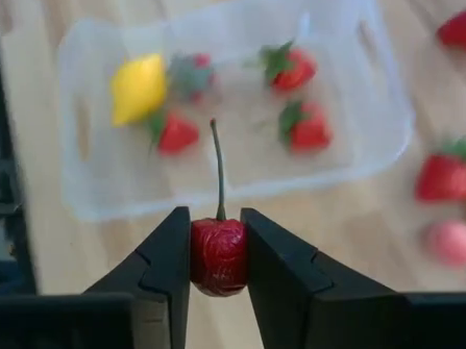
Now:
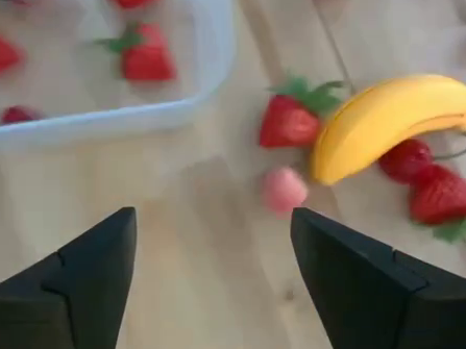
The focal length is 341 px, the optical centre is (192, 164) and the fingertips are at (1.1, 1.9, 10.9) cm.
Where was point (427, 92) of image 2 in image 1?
out of view
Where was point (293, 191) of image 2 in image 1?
out of view
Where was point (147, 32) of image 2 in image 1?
[310, 112]
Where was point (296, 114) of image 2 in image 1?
[462, 170]
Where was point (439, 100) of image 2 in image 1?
out of view
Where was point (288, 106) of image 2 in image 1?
[450, 163]
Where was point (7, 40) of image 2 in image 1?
[186, 124]
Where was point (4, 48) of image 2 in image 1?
[188, 131]
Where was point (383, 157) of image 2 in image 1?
out of view
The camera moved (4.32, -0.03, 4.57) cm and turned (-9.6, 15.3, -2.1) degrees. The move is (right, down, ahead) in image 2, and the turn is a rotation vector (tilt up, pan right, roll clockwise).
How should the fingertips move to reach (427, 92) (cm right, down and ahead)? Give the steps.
Same point in image 1: out of view, so can't triangulate
Depth by eye ≈ 17.5 cm
Right of the camera ≈ 12.2 cm
Down from the camera ≈ -3.8 cm
Offset = (right, down, depth) − fingertips = (12.2, -3.8, 17.5) − (1.1, 1.9, 10.9) = (11.1, -5.7, 6.6) cm
Between the fingers? no
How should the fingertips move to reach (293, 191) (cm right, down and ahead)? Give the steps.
Same point in image 1: out of view, so can't triangulate
Depth by eye ≈ 18.7 cm
Right of the camera = (x − centre x) × depth ÷ focal length = (293 − 192) × 18.7 ÷ 341 = 5.5 cm
Down from the camera = (y − centre y) × depth ÷ focal length = (191 − 164) × 18.7 ÷ 341 = 1.5 cm
Offset = (right, down, depth) − fingertips = (5.5, 1.5, 18.7) − (1.1, 1.9, 10.9) = (4.4, -0.4, 7.8) cm
Between the fingers? no
